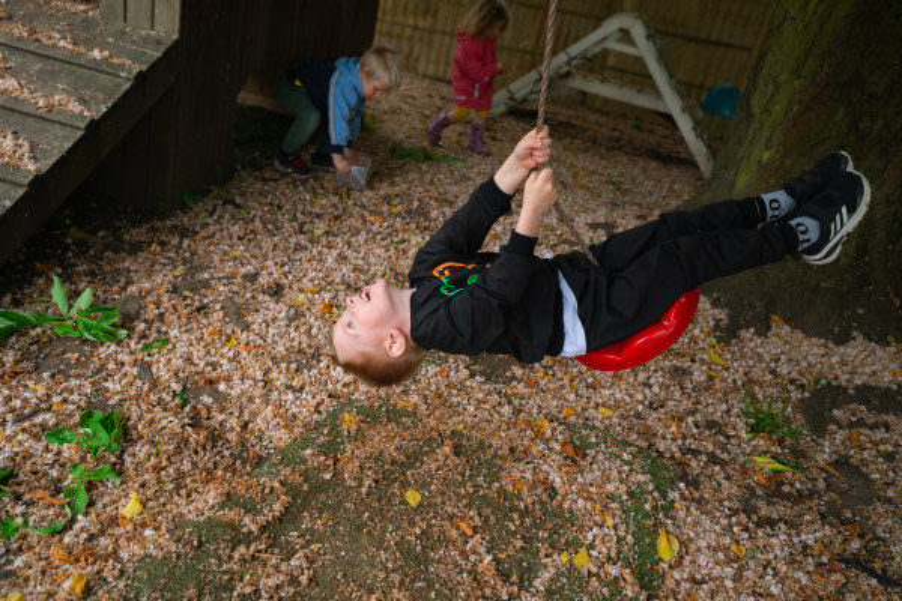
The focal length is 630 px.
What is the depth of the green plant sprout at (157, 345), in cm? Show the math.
Endpoints: (140, 351), (169, 339)
Actual size ≈ 14.7 cm
Apparent size = √((169 - 140)² + (351 - 339)²) = 31 px
Depth = focal length × actual size / apparent size = 630 × 14.7 / 31 = 298.7 cm
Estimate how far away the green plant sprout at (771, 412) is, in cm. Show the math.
Endpoints: (746, 430), (799, 430)
Actual size ≈ 25.7 cm
Apparent size = 799 - 746 = 53 px
Depth = focal length × actual size / apparent size = 630 × 25.7 / 53 = 305.5 cm
